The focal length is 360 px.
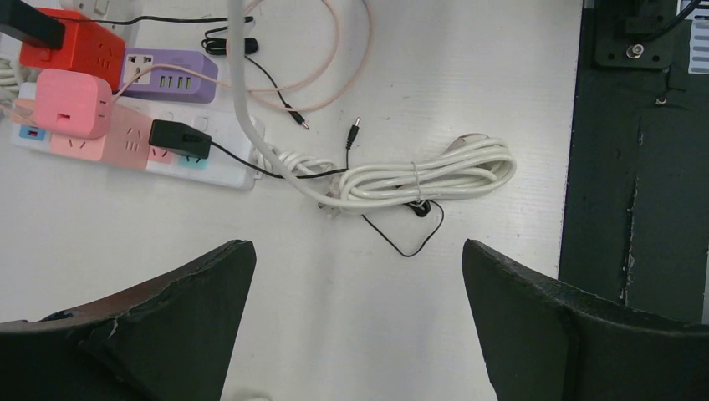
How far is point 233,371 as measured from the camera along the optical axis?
0.415 metres

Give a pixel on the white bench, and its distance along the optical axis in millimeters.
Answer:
(468,58), 377 millimeters

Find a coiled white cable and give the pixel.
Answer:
(426,171)

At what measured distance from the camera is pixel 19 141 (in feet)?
1.497

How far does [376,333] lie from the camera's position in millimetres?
385

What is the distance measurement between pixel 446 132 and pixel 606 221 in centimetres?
18.4

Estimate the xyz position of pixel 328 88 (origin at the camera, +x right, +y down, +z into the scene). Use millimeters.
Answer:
(-10, -136, 429)

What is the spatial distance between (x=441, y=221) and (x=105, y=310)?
339mm

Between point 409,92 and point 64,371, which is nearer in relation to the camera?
point 64,371

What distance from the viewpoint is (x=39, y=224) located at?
0.475 m

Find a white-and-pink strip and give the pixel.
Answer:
(126,150)

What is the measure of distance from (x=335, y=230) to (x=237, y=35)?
0.271m

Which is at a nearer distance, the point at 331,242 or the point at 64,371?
the point at 64,371

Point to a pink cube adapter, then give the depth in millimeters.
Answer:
[73, 102], 335 millimeters

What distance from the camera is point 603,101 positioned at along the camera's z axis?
33.5 cm

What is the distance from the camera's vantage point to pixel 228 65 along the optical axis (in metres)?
0.442

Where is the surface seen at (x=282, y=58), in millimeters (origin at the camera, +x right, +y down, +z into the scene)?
(-68, -177, 434)

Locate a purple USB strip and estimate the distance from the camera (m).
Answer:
(170, 74), 0.418 m

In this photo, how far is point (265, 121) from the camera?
428 mm

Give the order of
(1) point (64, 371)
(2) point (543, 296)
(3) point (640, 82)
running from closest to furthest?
(1) point (64, 371), (2) point (543, 296), (3) point (640, 82)

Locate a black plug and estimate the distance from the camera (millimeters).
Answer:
(178, 138), 351 millimeters

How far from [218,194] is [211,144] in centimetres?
6.3

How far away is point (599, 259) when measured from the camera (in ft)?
1.041
